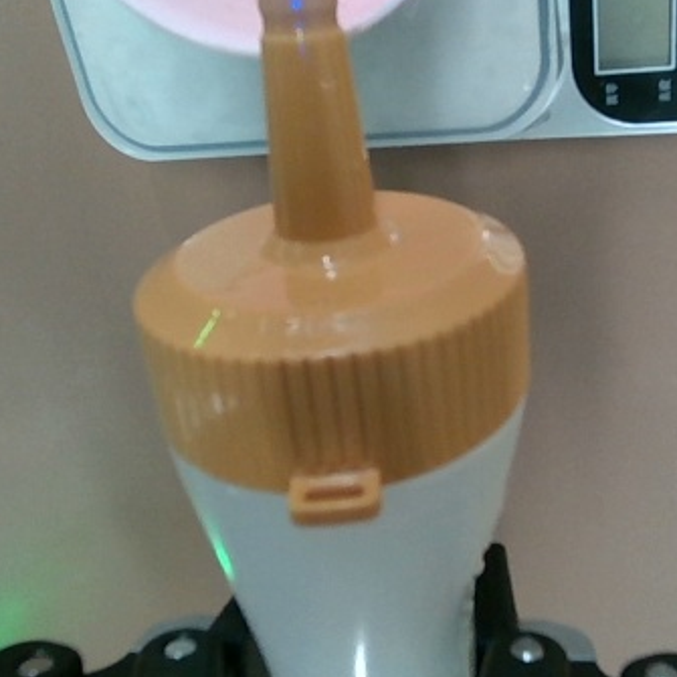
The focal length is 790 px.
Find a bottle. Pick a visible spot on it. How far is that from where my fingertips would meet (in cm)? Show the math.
Where the fingertips would meet: pixel (388, 587), depth ≈ 16.4 cm
Bottle: pixel (334, 330), depth ≈ 8.9 cm
Forward = object depth − fingertip depth = 8.9 − 16.4 = -7.5 cm
Right of the fingertips ≈ -0.1 cm
Down from the fingertips ≈ -5.7 cm
Distance = √(forward² + right² + down²) = √((-7.5)² + (-0.1)² + (-5.7)²) = 9.4 cm
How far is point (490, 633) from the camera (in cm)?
12.4
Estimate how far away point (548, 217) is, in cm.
26.1
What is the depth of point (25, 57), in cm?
27.8
